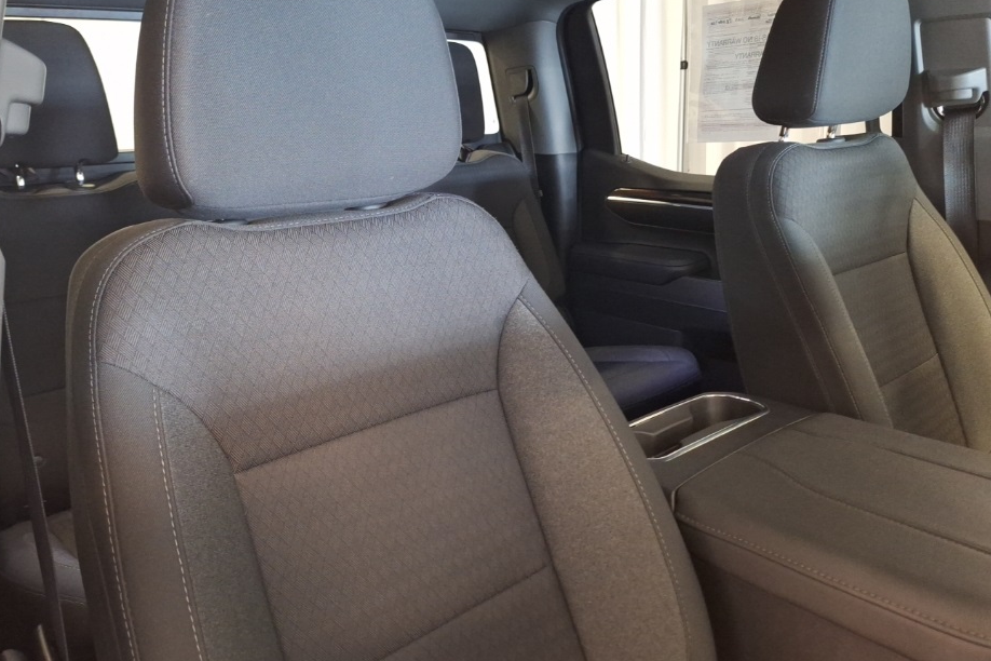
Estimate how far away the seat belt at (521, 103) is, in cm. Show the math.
Edge pixels: (528, 66), (539, 199)
True size ≈ 35.3 cm
Size in the image = sqrt((539 - 528)^2 + (199 - 66)^2) = 133 px
Focal length ≈ 730 px
Depth = focal length * true size / size in the image = 730 * 35.3 / 133 = 193.8 cm
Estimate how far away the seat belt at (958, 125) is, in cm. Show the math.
Edge pixels: (956, 70), (971, 258)
True size ≈ 31.3 cm
Size in the image = sqrt((971 - 956)^2 + (258 - 70)^2) = 189 px
Depth = focal length * true size / size in the image = 730 * 31.3 / 189 = 120.9 cm
